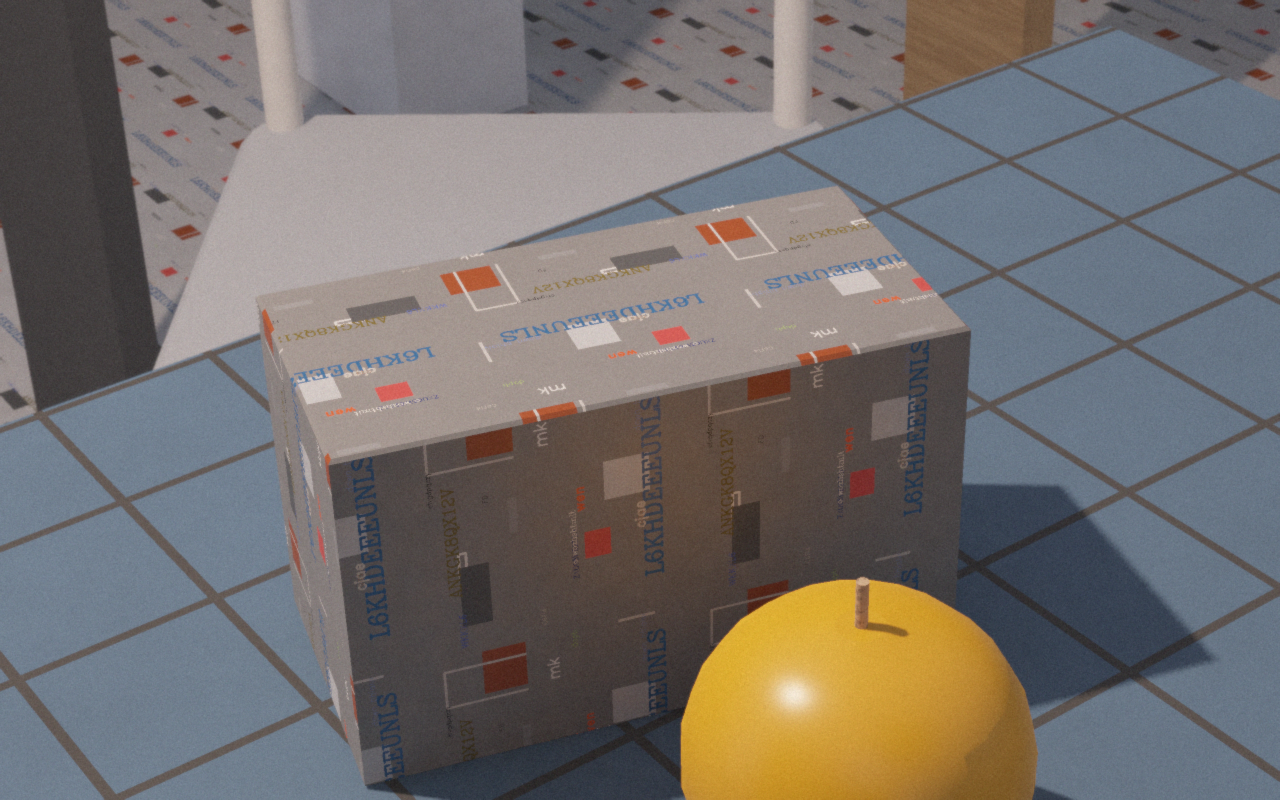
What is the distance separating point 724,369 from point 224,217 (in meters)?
1.24

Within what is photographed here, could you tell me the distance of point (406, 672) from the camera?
0.49 m

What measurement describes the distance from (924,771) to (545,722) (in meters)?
0.11

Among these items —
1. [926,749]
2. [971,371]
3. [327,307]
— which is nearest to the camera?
[926,749]

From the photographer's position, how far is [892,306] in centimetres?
50.4

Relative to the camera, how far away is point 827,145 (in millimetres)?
752

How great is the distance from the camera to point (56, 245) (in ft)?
6.43

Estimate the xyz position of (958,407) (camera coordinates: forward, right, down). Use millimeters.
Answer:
(506, 67, 2)

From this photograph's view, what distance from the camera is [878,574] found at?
1.716ft

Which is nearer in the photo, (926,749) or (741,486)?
(926,749)

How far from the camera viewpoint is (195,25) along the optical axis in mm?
3096

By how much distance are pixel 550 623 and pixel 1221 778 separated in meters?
0.14

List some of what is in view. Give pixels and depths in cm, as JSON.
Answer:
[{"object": "box", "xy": [602, 464], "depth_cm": 48.3}]

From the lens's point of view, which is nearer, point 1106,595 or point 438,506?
point 438,506

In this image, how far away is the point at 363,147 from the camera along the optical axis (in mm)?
1762

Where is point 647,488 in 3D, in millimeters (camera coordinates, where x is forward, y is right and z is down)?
(490, 2, 18)

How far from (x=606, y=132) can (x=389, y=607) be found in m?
1.31

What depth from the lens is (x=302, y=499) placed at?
508 millimetres
